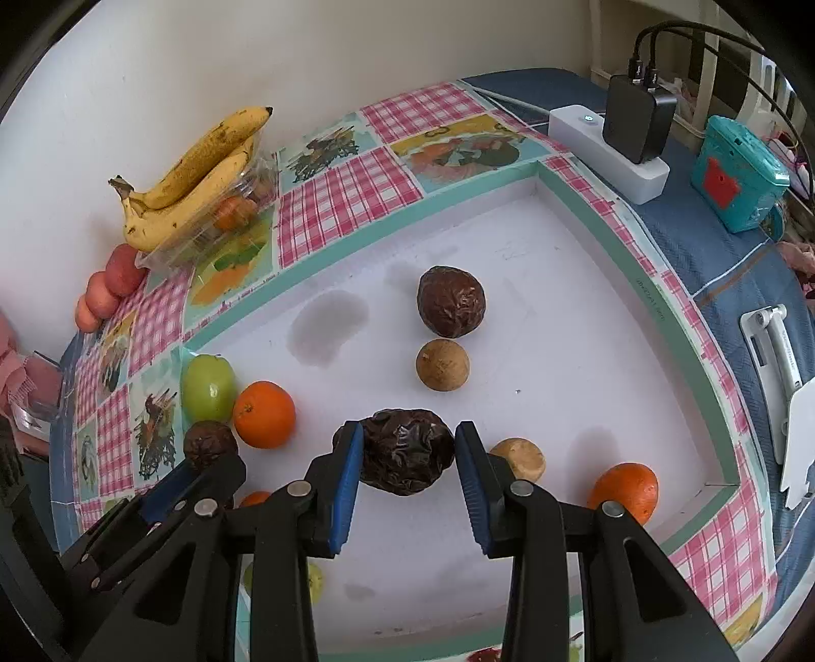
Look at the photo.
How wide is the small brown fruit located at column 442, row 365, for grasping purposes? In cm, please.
2.6

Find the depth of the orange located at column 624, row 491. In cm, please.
9.8

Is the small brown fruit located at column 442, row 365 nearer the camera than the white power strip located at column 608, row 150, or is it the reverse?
small brown fruit

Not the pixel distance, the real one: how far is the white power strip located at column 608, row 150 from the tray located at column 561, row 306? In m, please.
0.148

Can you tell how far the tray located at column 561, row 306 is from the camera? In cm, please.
15.9

